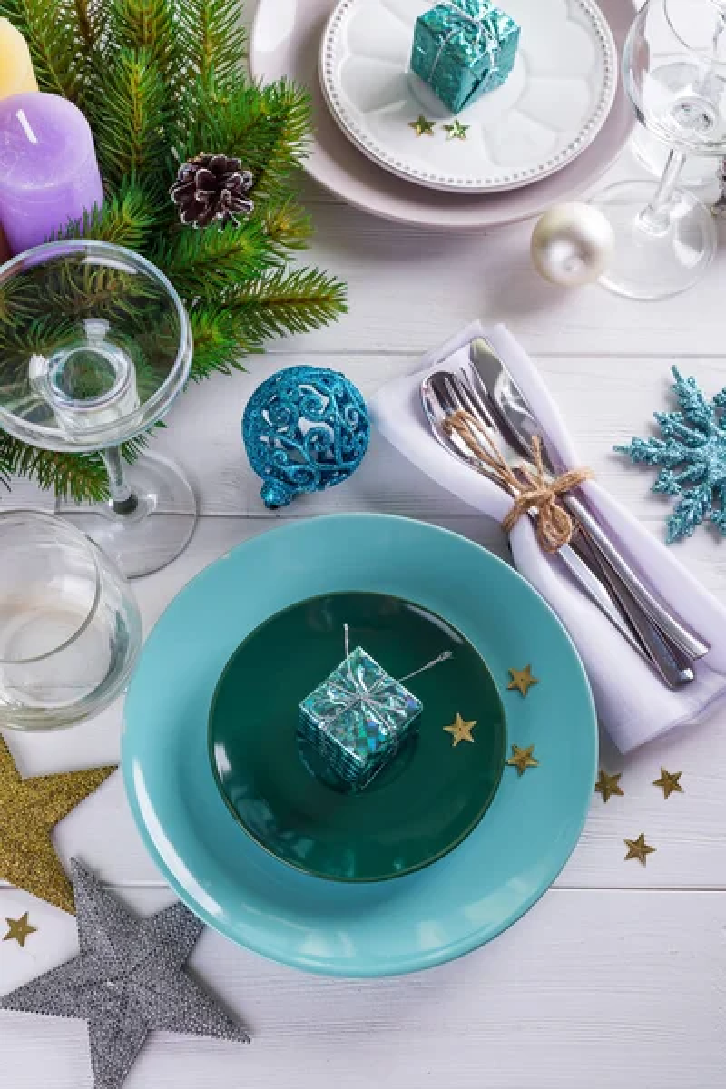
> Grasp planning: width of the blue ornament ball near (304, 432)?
7.2 cm or so.
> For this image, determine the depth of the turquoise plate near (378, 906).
That's 100.0 cm.
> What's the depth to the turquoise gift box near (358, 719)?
Maybe 97.8 cm.
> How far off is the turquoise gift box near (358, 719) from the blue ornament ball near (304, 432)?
Roughly 17.4 cm.
